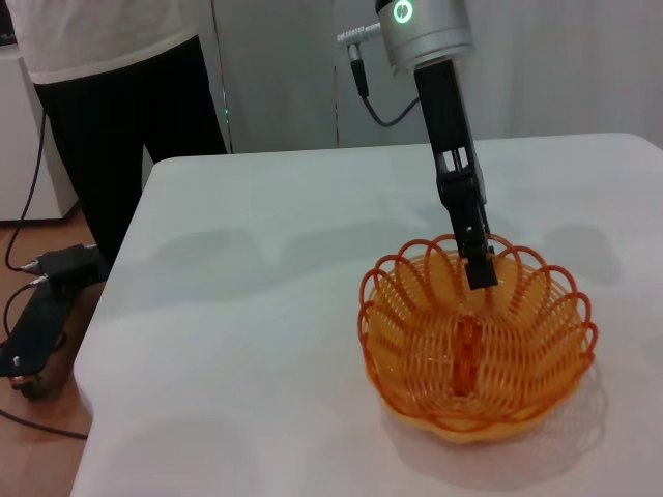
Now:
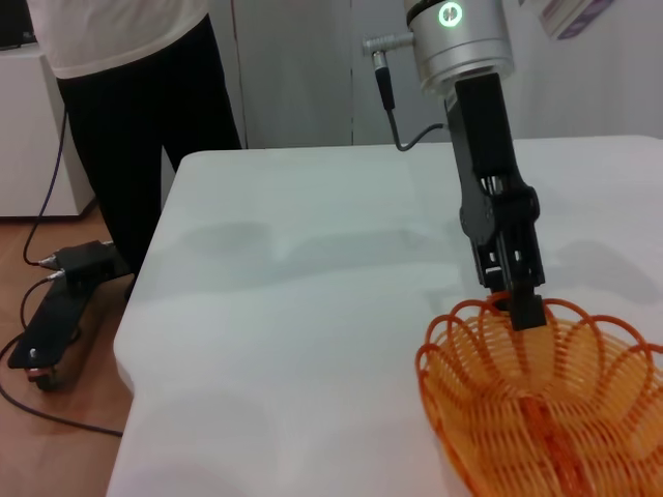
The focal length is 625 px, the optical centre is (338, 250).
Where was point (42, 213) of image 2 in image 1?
[24, 217]
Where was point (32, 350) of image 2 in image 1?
[15, 358]
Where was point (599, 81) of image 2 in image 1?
[581, 76]
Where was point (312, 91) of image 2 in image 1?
[295, 88]
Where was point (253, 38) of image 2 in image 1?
[234, 36]
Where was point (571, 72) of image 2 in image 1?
[553, 67]
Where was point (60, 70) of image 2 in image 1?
[37, 76]
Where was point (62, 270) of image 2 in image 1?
[45, 276]
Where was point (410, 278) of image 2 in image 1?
hidden
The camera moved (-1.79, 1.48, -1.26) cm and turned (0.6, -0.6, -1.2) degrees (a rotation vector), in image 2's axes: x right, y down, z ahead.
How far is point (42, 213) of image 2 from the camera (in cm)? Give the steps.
Same point in image 1: (24, 217)
Lens distortion: small
With the camera's turn undone = (24, 217) rotated by (-0.6, 0.6, 1.2) degrees = (33, 217)
Parallax in x = 33 - 42 = -9 px, too small to triangulate
Estimated depth ≈ 198.8 cm
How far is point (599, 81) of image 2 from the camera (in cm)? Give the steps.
Same point in image 1: (581, 76)
Lens distortion: small
With the camera's turn undone = (581, 76) rotated by (-0.6, 0.6, 1.2) degrees = (591, 88)
Parallax in x = 591 - 599 = -8 px, too small to triangulate
Estimated depth ≈ 112.1 cm
